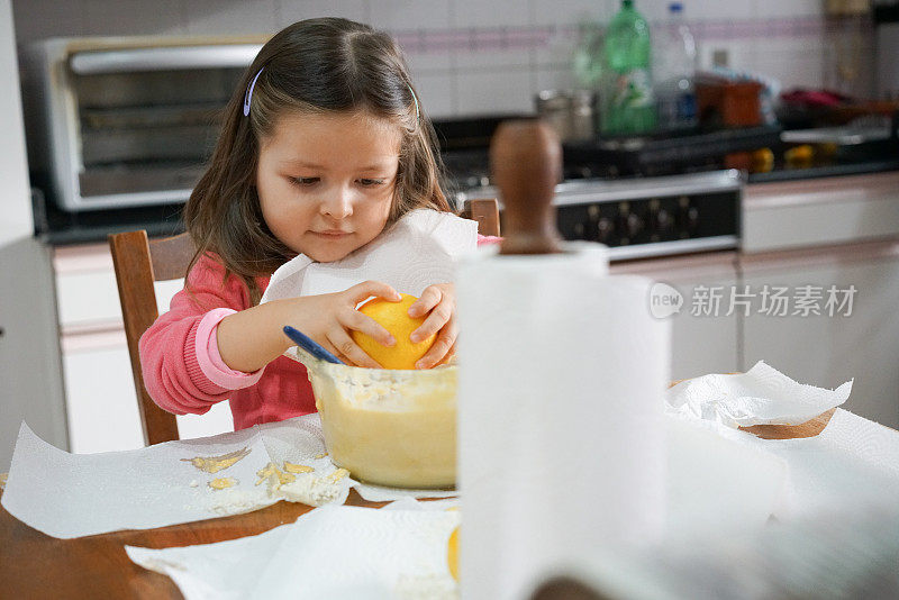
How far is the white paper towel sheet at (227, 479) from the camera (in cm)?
74.2
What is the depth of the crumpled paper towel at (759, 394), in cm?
87.6
